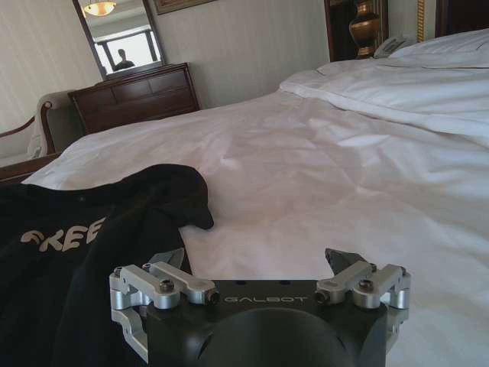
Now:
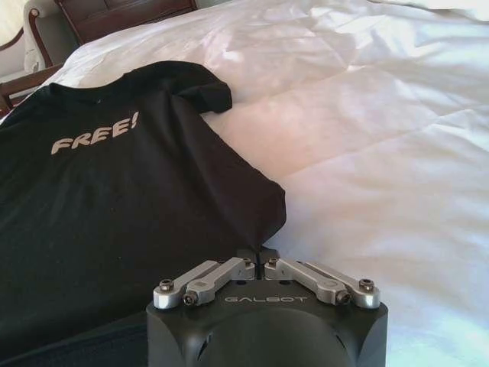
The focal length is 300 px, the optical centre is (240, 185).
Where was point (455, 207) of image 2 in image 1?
out of view
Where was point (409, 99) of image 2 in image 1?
[447, 245]
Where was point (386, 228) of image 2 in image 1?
out of view
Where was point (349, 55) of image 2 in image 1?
[356, 173]
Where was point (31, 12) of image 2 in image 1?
[44, 104]
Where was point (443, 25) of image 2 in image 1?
[455, 151]
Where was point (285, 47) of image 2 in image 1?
[285, 157]
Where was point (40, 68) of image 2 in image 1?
[41, 153]
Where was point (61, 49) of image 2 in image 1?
[66, 137]
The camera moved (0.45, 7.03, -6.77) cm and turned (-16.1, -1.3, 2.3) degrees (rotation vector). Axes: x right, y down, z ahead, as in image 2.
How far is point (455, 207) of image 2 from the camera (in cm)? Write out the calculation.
Same point in image 1: out of view, so can't triangulate
Depth ≈ 23.5 cm
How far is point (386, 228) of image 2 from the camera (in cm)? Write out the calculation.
Same point in image 1: out of view, so can't triangulate
Depth ≈ 24.1 cm
